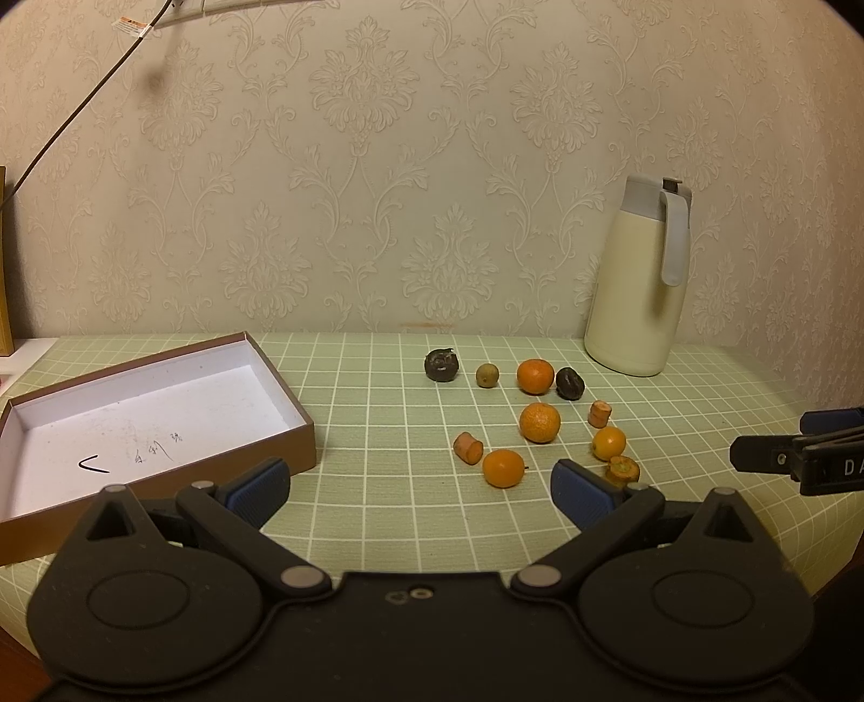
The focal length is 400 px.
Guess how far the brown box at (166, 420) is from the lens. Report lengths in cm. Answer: 34.7 centimeters
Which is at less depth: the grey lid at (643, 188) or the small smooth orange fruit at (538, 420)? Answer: the small smooth orange fruit
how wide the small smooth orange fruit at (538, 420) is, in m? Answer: 0.040 meters
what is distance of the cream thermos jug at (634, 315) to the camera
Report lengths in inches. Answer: 18.3 inches
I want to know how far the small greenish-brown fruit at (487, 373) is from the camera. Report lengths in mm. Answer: 441 millimeters
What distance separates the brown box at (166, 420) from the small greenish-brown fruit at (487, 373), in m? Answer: 0.350 meters
